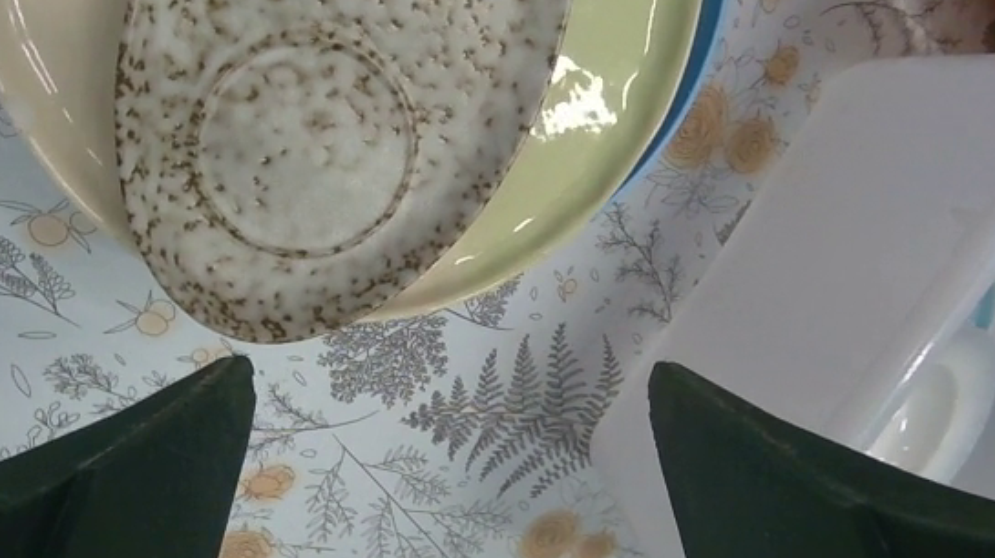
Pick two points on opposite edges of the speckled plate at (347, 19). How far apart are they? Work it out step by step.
Physical span ≈ 11.9 cm
Opposite edges: (115, 93), (543, 93)
Span in the image = 543 - 115 = 428 px
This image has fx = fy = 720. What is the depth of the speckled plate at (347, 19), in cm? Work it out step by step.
Depth = focal length · physical span / span in the image = 720 · 11.9 / 428 = 20.0 cm
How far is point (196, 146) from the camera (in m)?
0.200
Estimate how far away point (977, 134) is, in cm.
26.6
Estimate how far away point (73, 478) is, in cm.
8.3
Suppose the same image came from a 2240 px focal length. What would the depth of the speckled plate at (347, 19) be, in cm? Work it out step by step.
Depth = focal length · physical span / span in the image = 2240 · 11.9 / 428 = 62.3 cm
